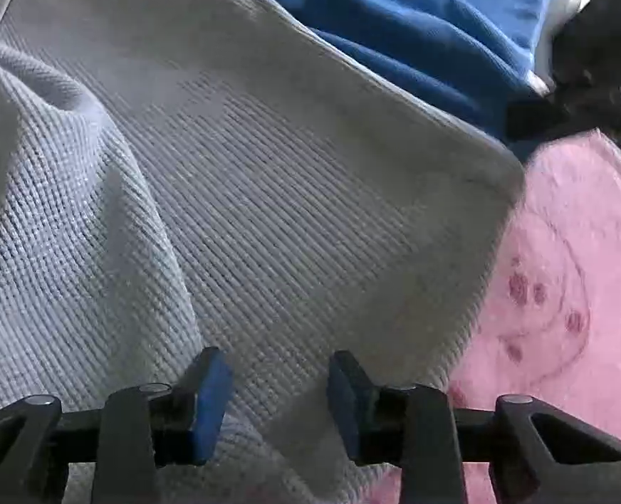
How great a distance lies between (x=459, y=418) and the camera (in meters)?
0.10

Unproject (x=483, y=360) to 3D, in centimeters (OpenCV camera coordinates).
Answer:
(5.9, 3.7, 17.3)

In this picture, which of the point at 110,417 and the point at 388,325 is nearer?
the point at 110,417

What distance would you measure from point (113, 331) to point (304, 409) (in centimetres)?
6.3

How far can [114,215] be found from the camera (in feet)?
0.57

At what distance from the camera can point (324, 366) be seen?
0.16 metres

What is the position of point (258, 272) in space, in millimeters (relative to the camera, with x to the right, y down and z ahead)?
(-17, 7, 174)

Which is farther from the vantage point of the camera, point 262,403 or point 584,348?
point 584,348

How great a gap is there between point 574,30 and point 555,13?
20.5 cm

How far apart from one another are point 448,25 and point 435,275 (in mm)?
149

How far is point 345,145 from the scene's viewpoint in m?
0.20

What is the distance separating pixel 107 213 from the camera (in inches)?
6.81

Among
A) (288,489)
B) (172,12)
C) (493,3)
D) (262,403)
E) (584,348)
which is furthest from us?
(493,3)

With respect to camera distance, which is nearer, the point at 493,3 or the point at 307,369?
the point at 307,369

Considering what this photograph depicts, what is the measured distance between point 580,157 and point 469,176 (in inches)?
3.68

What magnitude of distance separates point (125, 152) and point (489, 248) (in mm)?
135

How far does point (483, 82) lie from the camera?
234 millimetres

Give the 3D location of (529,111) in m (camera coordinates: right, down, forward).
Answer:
(0.082, -0.052, 0.182)

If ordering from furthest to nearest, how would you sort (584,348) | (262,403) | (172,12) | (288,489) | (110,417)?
(172,12)
(584,348)
(262,403)
(288,489)
(110,417)

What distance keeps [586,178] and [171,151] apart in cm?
18.7

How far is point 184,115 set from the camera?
0.21 metres

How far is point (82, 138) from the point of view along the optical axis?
0.587 feet

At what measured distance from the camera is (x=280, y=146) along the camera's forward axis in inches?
7.86
